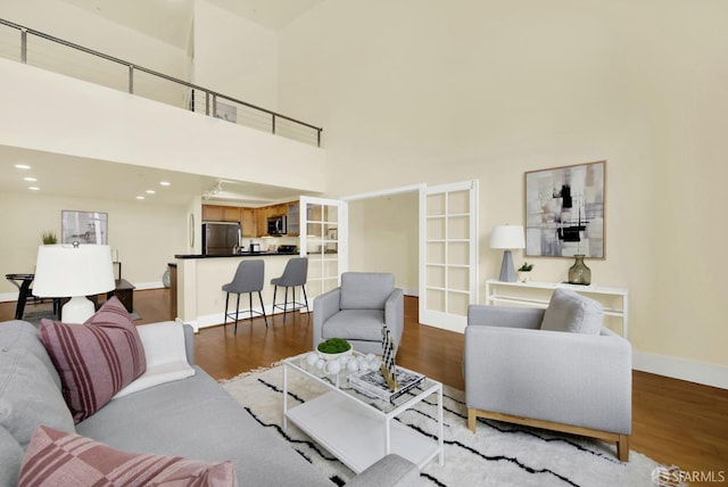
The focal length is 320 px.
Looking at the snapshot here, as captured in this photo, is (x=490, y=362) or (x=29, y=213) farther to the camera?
(x=29, y=213)

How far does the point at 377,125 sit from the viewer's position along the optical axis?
16.8 feet

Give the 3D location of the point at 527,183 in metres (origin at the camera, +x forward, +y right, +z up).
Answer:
(3.55, 1.81, 0.66)

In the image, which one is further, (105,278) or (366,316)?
(366,316)

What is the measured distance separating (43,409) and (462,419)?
6.72ft

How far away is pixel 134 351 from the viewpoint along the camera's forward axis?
1587mm

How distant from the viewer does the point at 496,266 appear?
3803 millimetres

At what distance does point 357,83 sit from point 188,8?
3.76 meters

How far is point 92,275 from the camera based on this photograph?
165 centimetres

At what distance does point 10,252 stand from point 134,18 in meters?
5.13

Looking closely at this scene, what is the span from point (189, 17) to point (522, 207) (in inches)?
279

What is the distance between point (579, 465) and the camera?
5.43ft

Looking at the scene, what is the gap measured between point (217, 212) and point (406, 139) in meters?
5.03

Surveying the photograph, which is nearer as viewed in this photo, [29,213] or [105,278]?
[105,278]

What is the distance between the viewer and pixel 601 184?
121 inches

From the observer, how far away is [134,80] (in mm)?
6695

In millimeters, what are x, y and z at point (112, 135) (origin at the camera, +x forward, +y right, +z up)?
(3605, -2843, 1213)

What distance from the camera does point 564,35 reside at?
10.7 feet

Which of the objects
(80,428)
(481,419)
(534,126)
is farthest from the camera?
(534,126)

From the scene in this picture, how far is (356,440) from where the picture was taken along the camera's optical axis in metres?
1.68

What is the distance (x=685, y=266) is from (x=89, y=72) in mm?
9491

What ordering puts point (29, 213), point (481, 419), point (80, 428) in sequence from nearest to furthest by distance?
point (80, 428)
point (481, 419)
point (29, 213)

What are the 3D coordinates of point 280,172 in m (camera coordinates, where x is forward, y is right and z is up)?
(5.28, -1.38, 1.18)
